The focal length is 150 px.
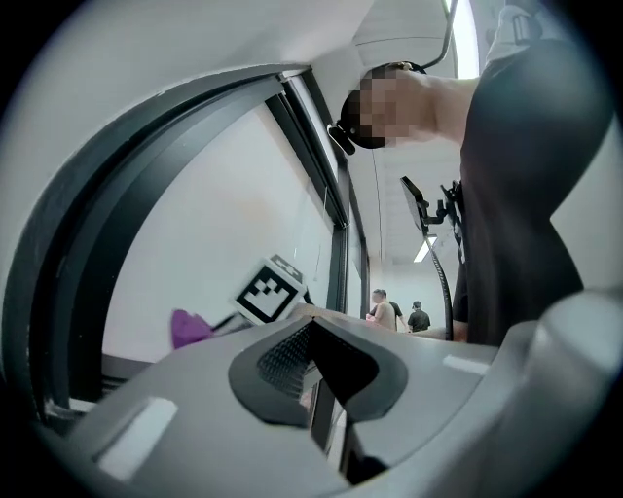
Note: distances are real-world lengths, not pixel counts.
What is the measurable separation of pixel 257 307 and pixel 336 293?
0.71 m

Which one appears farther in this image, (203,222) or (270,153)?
(270,153)

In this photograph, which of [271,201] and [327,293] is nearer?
[271,201]

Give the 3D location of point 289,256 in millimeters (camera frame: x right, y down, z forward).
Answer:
(-77, 26, 504)

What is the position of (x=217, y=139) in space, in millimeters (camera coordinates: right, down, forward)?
(-206, -240, 244)

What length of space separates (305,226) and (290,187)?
175 mm

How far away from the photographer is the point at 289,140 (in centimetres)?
50.8

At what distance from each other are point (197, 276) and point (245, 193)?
0.22m

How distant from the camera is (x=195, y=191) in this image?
21.7cm

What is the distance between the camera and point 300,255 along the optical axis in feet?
1.88

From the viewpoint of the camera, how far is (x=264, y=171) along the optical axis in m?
0.40

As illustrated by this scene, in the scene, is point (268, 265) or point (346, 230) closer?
point (268, 265)

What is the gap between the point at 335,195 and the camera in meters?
0.78

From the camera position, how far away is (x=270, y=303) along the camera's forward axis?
14.9cm

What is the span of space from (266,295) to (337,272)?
0.74 m

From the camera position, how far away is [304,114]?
421 millimetres

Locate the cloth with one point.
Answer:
[190,325]

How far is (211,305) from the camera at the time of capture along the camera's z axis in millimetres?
236
